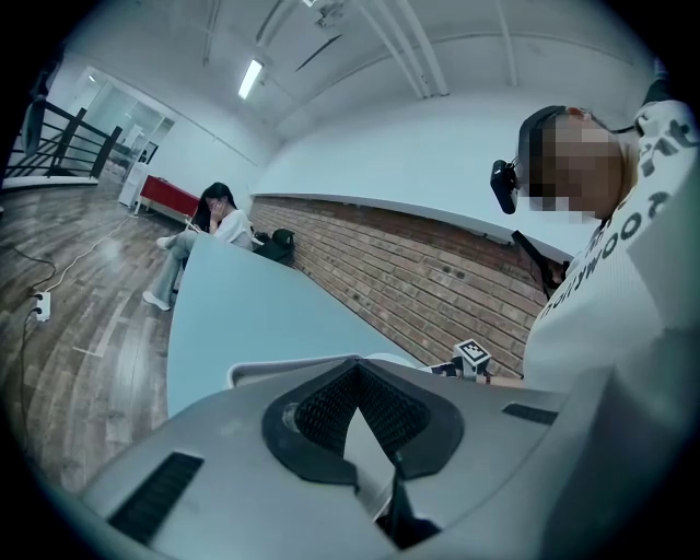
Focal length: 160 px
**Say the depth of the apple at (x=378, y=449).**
not in view

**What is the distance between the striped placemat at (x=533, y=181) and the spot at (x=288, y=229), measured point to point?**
striped placemat not visible

